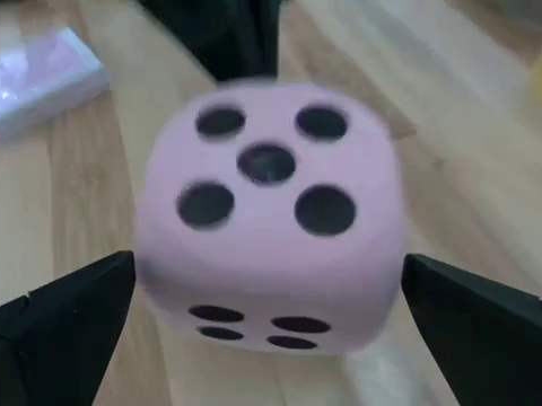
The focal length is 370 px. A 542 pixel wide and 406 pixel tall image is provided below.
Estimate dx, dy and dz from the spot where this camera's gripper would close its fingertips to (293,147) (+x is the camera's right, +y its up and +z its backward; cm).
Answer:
(0.6, 3.5, 0.0)

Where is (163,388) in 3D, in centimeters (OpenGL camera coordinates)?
(-4.5, -7.7, -14.8)

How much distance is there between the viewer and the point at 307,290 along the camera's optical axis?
0.093 m

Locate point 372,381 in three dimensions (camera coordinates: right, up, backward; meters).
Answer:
(0.040, -0.071, -0.150)

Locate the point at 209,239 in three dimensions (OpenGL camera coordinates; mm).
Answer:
(-16, -10, -95)

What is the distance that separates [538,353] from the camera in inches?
2.74

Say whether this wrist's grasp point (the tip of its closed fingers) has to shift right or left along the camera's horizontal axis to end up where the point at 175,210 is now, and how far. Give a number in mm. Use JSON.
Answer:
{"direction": "left", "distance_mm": 27}

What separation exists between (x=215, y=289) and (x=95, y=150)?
16.6 cm

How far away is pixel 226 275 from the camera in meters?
0.093

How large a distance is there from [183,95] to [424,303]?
7.97 inches

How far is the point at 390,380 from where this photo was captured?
151 millimetres

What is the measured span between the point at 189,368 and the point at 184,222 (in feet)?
0.279

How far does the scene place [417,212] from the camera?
194mm

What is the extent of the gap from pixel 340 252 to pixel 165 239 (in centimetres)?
4.6

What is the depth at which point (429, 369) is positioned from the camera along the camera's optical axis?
0.502 ft

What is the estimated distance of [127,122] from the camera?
0.233m

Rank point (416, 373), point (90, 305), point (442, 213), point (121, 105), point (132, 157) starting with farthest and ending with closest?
point (121, 105) > point (132, 157) > point (442, 213) > point (416, 373) > point (90, 305)

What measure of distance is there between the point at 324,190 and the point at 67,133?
0.651ft

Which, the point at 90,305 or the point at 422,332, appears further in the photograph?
the point at 422,332

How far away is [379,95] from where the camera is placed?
242 millimetres

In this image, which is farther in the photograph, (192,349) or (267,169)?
(192,349)

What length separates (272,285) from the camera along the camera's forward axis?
0.305 ft

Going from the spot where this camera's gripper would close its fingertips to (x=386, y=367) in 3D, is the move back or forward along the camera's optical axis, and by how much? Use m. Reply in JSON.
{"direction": "forward", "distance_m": 0.044}

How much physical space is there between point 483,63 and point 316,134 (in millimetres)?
204

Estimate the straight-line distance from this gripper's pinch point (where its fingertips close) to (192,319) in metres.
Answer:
0.031

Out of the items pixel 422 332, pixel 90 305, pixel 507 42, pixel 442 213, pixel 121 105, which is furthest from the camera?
pixel 507 42

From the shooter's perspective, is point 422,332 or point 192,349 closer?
point 422,332
